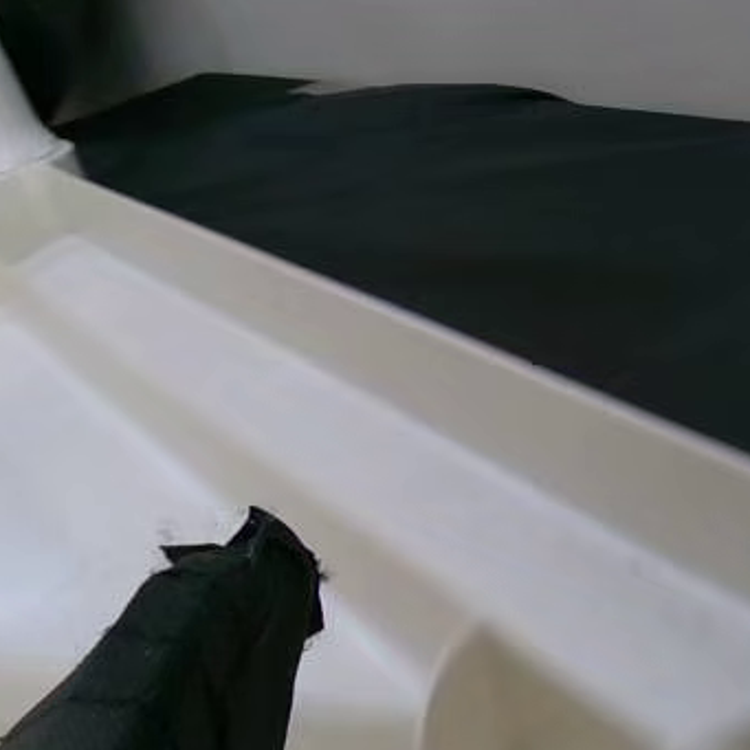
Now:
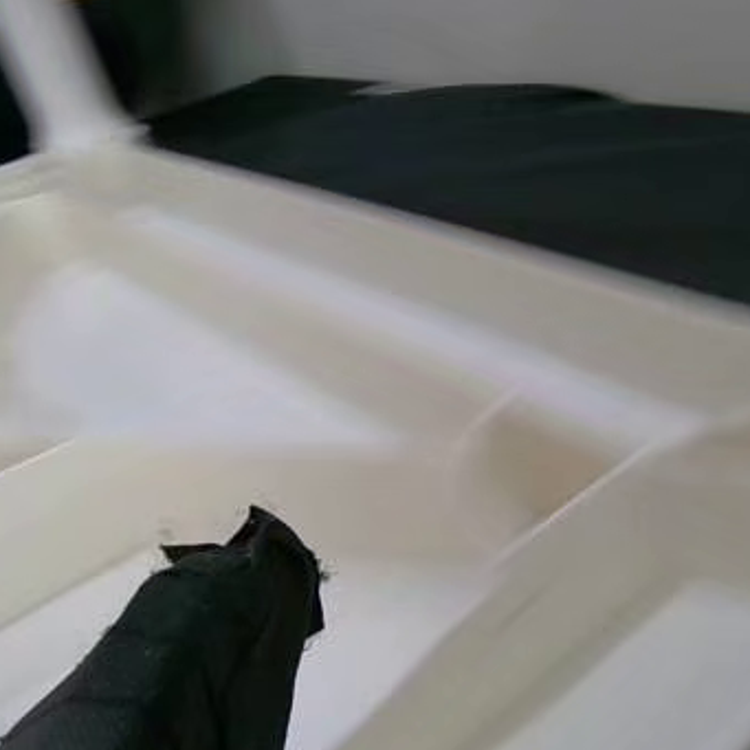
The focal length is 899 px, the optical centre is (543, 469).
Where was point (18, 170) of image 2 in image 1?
out of view
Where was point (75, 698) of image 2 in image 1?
on the gripper
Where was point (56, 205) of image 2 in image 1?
out of view
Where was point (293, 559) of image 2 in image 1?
on the gripper
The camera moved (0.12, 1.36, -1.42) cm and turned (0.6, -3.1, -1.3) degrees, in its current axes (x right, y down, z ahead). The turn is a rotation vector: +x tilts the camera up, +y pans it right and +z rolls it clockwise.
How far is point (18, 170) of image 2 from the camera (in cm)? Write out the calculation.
In image 1: out of view, so can't triangulate
Depth: about 41.1 cm
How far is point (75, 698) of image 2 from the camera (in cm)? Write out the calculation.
In image 1: it moves with the camera, so can't triangulate
Depth: about 6.5 cm
